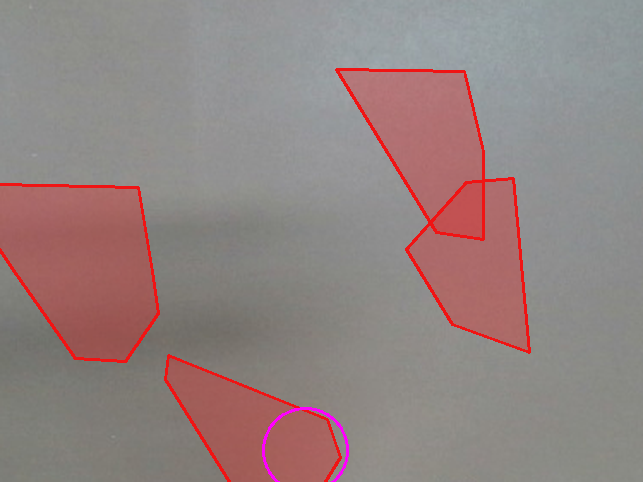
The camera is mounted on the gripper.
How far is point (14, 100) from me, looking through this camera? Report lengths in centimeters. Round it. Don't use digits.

Sixty centimetres

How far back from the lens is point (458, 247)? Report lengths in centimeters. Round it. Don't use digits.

Sixty-two centimetres

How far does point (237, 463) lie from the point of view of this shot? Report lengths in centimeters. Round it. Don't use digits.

Sixty-seven centimetres

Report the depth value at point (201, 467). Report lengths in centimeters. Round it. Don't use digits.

Sixty-seven centimetres

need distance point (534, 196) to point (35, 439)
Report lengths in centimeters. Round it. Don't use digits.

Fifty-five centimetres

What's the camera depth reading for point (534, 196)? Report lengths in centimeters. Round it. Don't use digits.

Sixty-two centimetres

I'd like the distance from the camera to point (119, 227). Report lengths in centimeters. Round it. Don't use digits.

Sixty-two centimetres

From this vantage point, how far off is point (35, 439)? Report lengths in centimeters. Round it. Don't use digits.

Sixty-six centimetres

